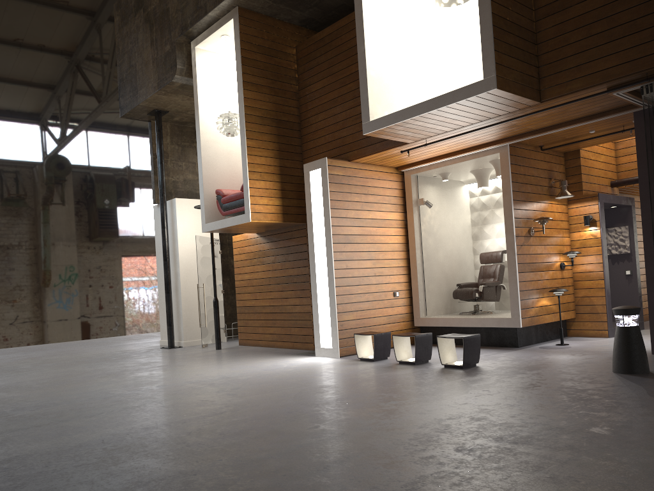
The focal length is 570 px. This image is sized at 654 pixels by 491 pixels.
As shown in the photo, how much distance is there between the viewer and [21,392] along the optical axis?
23.8ft

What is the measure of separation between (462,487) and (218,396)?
3.60 m

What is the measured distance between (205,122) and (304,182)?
2.60 meters

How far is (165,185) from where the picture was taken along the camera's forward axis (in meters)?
12.2

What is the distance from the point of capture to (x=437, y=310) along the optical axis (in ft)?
32.7

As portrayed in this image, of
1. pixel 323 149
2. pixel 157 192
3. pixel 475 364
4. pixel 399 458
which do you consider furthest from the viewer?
pixel 157 192

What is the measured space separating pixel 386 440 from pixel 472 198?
7.64 meters

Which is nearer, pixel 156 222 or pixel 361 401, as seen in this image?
pixel 361 401

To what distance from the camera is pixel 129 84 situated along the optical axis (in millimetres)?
11933

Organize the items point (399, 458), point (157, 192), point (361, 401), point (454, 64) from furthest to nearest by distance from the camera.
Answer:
point (157, 192)
point (454, 64)
point (361, 401)
point (399, 458)

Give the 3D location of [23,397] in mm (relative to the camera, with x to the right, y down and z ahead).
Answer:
(-3659, 1490, 6831)

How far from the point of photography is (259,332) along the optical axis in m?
11.1

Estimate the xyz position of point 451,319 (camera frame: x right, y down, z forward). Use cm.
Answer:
(202, 75, 916)

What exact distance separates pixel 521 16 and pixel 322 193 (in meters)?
3.68

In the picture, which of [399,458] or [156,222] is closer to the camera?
[399,458]

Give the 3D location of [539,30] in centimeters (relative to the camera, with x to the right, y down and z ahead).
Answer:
(246, -281, 654)

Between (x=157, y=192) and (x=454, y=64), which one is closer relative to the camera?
(x=454, y=64)

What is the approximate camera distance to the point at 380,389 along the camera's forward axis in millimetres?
5864

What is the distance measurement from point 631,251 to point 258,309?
270 inches

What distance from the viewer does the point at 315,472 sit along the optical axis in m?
3.38

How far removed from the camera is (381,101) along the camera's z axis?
7519 millimetres

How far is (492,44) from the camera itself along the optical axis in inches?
235

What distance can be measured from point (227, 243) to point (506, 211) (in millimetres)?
7481
